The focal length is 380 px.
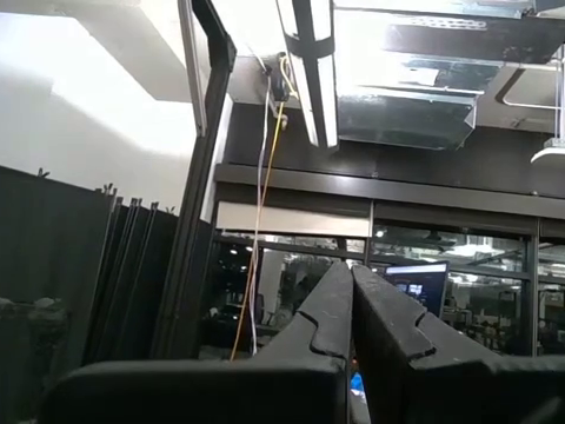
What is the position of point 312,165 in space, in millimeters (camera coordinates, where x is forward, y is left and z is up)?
(3766, -305, 459)

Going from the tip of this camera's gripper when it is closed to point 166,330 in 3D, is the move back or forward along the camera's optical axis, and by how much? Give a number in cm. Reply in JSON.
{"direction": "forward", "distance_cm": 69.3}

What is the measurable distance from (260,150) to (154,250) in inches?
54.96

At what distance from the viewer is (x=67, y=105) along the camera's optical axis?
2.94 meters

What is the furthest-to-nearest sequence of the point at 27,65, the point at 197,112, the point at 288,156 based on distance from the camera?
1. the point at 288,156
2. the point at 27,65
3. the point at 197,112

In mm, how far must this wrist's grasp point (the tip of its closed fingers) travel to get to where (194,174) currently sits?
762

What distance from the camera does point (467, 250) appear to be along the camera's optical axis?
369.3cm

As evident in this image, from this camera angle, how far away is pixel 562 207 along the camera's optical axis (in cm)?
335.9

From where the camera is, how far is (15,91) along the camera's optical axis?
9.418ft

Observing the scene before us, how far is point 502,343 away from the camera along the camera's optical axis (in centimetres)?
345.0

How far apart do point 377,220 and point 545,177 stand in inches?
65.43

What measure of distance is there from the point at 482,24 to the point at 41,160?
2.90 meters

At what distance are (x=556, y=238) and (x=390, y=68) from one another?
247.4cm

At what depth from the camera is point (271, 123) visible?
149.81 inches

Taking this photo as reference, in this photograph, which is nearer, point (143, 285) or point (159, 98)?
point (143, 285)

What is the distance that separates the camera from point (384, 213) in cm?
375.4

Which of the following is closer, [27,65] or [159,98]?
[27,65]

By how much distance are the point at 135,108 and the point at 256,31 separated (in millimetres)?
1221

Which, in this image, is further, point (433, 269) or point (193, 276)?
point (193, 276)

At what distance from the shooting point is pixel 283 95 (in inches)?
138.17

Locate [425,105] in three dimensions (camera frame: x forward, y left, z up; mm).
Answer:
(2851, -1107, 824)

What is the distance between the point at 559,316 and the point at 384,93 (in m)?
2.74

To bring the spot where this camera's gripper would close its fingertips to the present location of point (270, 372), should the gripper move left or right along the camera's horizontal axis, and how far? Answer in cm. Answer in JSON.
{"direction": "left", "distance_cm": 2.2}

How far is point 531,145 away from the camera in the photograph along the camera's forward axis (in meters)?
3.50

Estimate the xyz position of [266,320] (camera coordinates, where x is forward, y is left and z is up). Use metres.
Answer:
(3.836, 0.149, -1.086)

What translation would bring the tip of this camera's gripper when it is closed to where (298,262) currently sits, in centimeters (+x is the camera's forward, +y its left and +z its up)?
(383.1, -15.2, -49.6)

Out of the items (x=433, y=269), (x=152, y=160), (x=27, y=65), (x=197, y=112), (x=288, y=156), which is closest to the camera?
(x=197, y=112)
